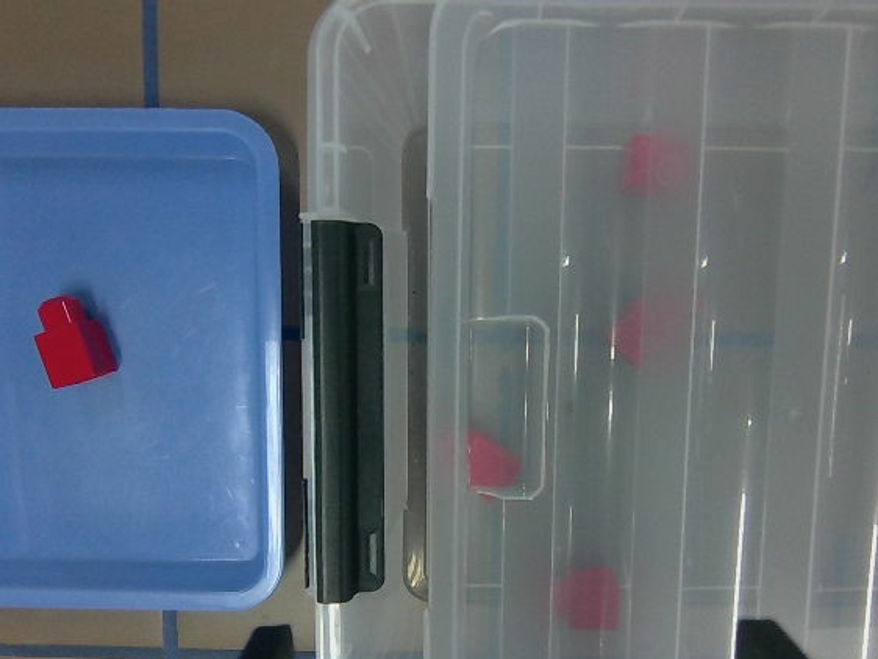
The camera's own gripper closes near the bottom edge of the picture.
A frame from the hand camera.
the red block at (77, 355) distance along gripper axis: 32.0 centimetres
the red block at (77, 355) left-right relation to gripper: left
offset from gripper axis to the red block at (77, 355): 26.3 centimetres to the left / 3.6 centimetres up
